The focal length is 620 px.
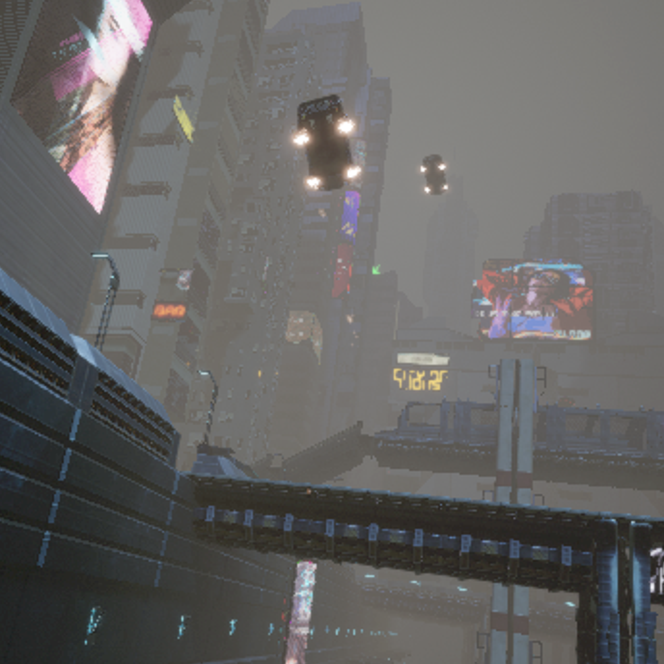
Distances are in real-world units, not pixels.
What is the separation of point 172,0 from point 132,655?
38852 millimetres

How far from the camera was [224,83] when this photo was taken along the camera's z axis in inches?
2740

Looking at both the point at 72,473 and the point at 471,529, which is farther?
the point at 471,529

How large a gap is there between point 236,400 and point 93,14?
41140 millimetres

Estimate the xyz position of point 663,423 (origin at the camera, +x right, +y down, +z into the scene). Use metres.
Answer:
(21.21, 6.29, 42.85)

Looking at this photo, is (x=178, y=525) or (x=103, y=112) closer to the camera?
(x=178, y=525)

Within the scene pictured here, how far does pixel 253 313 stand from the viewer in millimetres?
76167

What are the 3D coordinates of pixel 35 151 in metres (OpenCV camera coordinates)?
(-13.99, -8.36, 28.68)

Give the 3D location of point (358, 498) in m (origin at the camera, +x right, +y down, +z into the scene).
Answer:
(0.74, 5.25, 18.96)

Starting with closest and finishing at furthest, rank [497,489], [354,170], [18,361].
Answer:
[18,361], [354,170], [497,489]

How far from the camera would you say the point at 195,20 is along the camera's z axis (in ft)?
231

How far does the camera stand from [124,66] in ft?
131

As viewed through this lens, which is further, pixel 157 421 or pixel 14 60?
pixel 14 60

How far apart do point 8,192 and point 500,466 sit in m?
33.2

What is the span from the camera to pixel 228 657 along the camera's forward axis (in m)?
24.7

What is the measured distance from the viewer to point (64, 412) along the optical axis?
12824 millimetres

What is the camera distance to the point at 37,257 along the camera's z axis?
28621 millimetres

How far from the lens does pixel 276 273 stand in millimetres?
78948

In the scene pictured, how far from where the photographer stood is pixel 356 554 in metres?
19.0

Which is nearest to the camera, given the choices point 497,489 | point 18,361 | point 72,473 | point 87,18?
point 18,361

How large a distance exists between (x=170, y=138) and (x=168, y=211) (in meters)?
7.96

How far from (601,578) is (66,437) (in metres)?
14.6

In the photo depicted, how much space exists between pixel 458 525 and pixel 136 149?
186 ft
